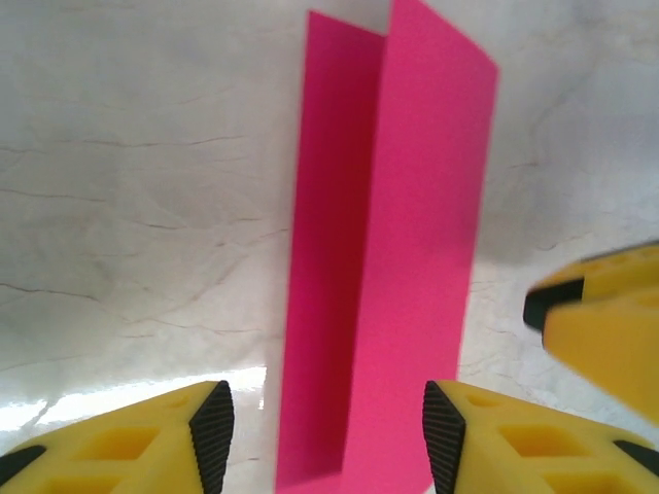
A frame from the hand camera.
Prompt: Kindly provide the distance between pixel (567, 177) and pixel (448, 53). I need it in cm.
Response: Best guess: 12.5 cm.

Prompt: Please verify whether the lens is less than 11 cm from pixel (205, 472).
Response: yes

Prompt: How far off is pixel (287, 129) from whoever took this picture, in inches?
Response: Depth: 5.3 in.

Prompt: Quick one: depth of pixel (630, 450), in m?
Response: Approximately 0.061 m.

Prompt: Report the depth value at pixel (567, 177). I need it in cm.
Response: Estimated at 23.2 cm.

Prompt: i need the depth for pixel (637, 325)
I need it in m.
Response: Close to 0.109 m.

